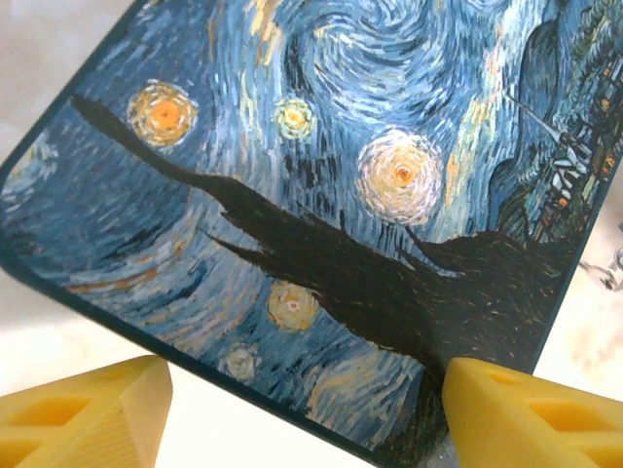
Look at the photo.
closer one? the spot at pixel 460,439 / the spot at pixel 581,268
the spot at pixel 460,439
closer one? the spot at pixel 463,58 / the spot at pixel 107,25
the spot at pixel 463,58
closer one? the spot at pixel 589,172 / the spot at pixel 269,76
the spot at pixel 269,76
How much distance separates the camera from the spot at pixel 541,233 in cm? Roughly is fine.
approx. 10 cm
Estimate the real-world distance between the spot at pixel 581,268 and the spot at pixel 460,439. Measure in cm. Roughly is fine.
approx. 17 cm
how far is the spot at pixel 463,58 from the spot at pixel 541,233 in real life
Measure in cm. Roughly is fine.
approx. 5 cm
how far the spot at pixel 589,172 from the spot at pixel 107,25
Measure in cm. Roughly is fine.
approx. 17 cm
